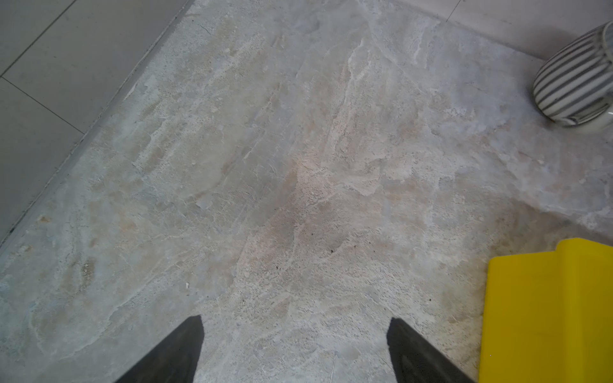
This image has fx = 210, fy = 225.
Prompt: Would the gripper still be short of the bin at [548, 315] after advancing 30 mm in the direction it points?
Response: yes

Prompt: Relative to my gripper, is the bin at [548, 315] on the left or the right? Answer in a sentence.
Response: To line up with the bin at [548, 315], the gripper must shift right.

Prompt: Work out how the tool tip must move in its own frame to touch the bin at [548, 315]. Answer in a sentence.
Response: The fingertips will meet the bin at [548, 315] after a gripper-frame move of 185 mm to the right, 58 mm down and 42 mm forward.

